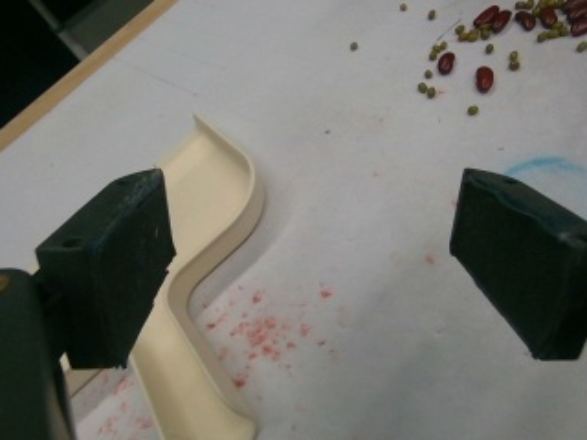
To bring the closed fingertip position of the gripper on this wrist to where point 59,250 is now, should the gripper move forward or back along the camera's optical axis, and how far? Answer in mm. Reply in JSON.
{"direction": "back", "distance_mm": 37}

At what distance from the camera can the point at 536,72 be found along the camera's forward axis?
198 millimetres

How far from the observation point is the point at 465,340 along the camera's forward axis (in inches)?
5.68

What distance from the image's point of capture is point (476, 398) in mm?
133

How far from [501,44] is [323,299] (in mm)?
170

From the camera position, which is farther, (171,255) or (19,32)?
(19,32)

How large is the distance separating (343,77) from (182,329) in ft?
0.573

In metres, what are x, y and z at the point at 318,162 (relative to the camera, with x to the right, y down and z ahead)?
(0.013, -0.031, 0.216)

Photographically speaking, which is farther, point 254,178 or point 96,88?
point 96,88

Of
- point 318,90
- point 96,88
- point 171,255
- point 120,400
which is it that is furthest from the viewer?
point 96,88

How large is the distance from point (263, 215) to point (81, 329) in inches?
5.44

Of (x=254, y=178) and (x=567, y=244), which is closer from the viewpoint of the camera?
(x=567, y=244)

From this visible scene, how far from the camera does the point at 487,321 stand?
0.145m

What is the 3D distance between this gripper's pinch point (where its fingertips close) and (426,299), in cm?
7.8

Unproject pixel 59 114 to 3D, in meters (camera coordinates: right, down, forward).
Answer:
(-0.212, -0.096, 0.358)

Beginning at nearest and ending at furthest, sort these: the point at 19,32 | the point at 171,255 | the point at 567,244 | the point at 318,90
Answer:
the point at 567,244, the point at 171,255, the point at 318,90, the point at 19,32

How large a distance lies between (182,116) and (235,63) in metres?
0.059

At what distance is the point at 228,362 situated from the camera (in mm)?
171

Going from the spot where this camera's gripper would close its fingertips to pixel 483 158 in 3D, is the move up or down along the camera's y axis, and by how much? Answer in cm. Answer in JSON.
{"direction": "up", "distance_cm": 2.4}

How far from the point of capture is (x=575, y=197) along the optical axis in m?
0.158

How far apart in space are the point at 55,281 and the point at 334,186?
5.86 inches

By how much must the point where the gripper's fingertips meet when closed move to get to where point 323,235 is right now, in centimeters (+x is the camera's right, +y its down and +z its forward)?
(1.0, 1.2, 8.2)

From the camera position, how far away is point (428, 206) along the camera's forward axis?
0.179 metres

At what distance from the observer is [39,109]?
41.4 centimetres

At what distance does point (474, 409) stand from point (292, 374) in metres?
0.066

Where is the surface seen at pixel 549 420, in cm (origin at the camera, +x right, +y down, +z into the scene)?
(8.0, 6.3, 12.4)

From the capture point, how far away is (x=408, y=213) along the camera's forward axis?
180 millimetres
